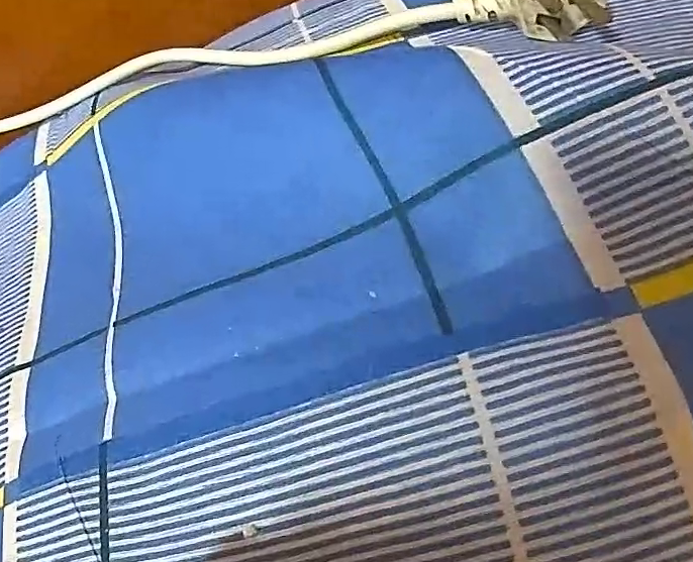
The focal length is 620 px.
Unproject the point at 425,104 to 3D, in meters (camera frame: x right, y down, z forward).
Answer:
(0.023, -0.049, 0.167)

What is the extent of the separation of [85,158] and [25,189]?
40mm

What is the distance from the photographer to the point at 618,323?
130 millimetres

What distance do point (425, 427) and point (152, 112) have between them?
0.526 feet

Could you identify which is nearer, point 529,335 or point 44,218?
point 529,335

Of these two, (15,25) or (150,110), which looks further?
(15,25)

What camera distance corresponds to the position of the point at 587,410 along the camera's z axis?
12.0 centimetres

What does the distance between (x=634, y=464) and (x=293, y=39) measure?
0.701ft

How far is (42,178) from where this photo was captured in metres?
0.25

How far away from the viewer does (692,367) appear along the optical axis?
11.8cm

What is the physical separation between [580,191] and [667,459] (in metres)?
0.07

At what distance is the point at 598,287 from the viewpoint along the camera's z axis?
0.451 ft

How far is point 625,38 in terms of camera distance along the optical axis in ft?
0.63

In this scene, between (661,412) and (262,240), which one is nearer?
(661,412)

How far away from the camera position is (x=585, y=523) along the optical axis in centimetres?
10.6

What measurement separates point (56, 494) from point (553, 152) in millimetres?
158

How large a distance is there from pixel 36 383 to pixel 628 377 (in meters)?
0.17

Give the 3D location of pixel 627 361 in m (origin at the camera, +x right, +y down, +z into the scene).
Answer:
(0.061, 0.013, 0.124)

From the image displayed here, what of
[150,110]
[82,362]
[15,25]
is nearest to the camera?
[82,362]

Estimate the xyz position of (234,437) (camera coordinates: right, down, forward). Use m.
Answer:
(-0.026, 0.037, 0.141)

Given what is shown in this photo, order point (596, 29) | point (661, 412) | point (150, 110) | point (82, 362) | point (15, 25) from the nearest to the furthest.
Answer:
point (661, 412), point (82, 362), point (596, 29), point (150, 110), point (15, 25)

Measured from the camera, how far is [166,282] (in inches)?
7.25

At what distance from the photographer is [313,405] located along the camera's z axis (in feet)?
0.46
